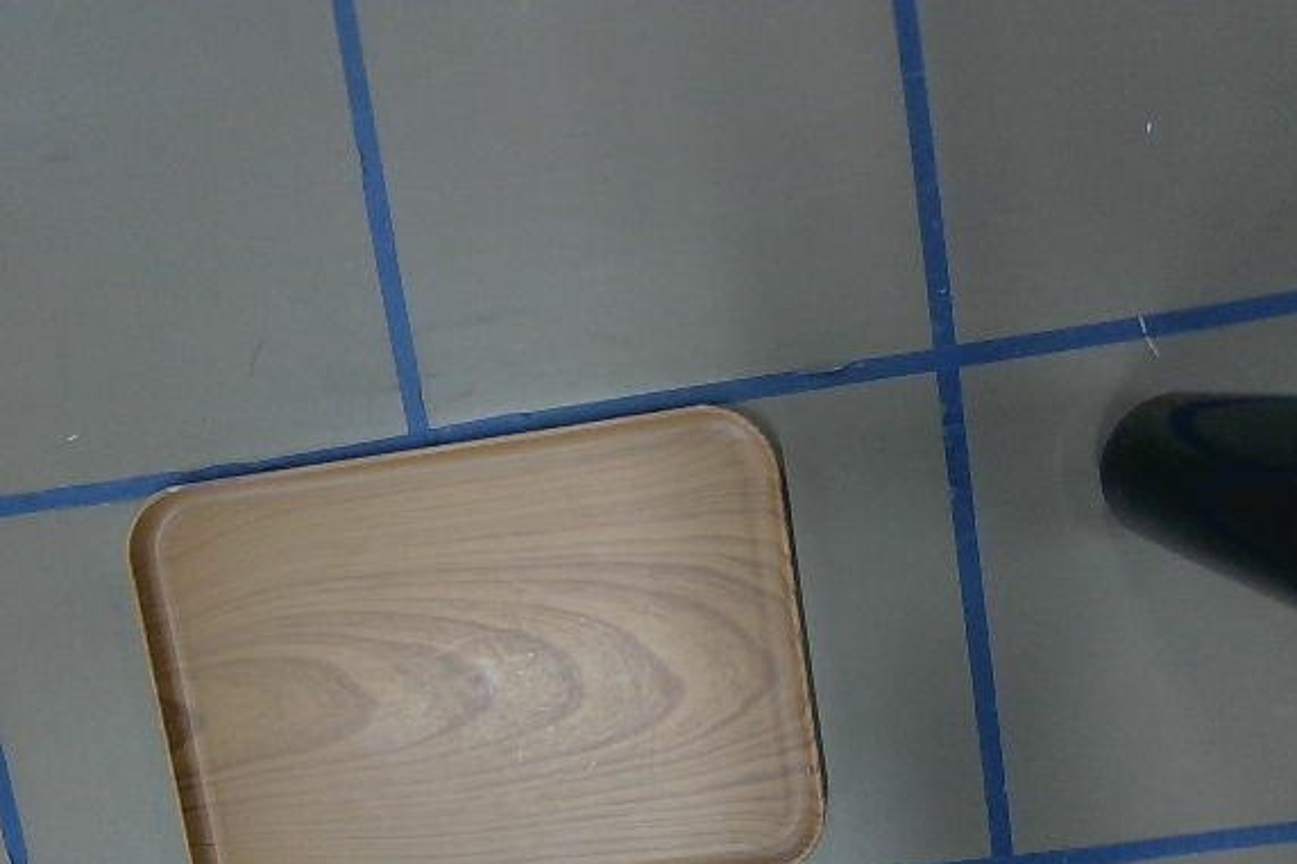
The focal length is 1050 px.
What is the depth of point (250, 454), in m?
0.497
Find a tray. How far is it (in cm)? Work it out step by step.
Location: (497, 670)
Edge pixels: (167, 726), (799, 630)
Size in pixels = √((799 - 167)² + (726 - 630)²) = 639 px
Physical size ≈ 31.1 cm
Distance from the camera = focal length · physical size / size in pixels = 1050 · 31.1 / 639 = 51.1 cm
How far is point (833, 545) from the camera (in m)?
0.483
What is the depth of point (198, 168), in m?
0.481
